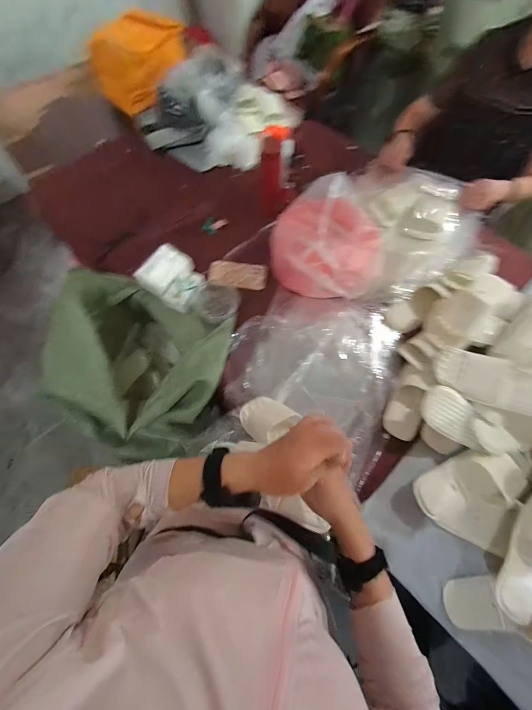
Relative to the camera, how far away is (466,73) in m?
0.84

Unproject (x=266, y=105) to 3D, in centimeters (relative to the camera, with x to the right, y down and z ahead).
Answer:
(0.1, -89.5, 103.1)

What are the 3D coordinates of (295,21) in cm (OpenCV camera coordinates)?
(13.4, -153.0, 132.0)

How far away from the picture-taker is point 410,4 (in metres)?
1.67

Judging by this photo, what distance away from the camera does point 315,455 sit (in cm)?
32.2

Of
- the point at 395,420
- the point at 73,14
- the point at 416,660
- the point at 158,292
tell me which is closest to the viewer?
the point at 416,660

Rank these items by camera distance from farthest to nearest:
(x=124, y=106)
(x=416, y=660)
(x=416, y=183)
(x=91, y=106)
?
(x=91, y=106) > (x=124, y=106) > (x=416, y=183) > (x=416, y=660)

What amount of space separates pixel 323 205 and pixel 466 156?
1.899ft

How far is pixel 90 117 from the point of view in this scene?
1249mm

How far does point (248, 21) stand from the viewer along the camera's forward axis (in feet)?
4.73

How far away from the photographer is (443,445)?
0.66 m

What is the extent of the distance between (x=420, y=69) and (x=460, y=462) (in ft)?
6.04

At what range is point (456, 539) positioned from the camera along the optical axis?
61.2 centimetres

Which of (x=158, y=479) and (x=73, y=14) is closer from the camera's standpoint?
(x=158, y=479)

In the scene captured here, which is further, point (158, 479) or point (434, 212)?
point (434, 212)

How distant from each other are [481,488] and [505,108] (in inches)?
39.83

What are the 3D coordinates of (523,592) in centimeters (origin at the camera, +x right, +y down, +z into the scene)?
(47.0, 43.3, 52.6)

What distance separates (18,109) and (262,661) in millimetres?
1805

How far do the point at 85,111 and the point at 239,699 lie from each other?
1.79 metres

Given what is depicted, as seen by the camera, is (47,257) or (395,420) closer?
(395,420)

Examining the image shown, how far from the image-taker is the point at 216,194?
3.391 feet

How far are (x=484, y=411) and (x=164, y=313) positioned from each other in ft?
2.73

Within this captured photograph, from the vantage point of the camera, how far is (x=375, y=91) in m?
1.49
